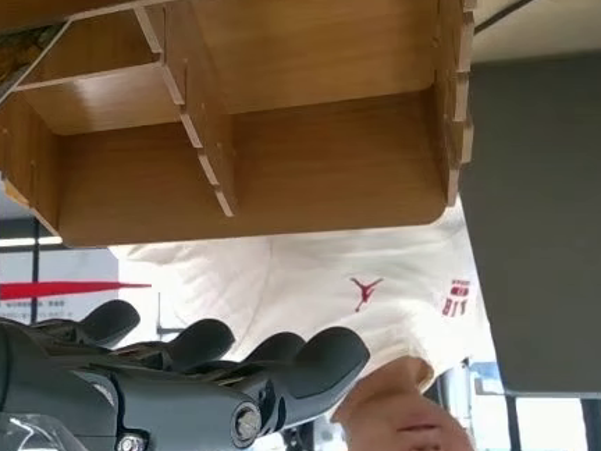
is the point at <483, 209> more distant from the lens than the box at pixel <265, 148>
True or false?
True.
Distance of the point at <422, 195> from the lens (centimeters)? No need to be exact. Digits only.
29
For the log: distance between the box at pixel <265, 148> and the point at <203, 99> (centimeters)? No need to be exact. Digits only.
6
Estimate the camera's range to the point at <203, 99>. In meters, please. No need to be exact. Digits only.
0.26
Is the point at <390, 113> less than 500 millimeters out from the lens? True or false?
True.
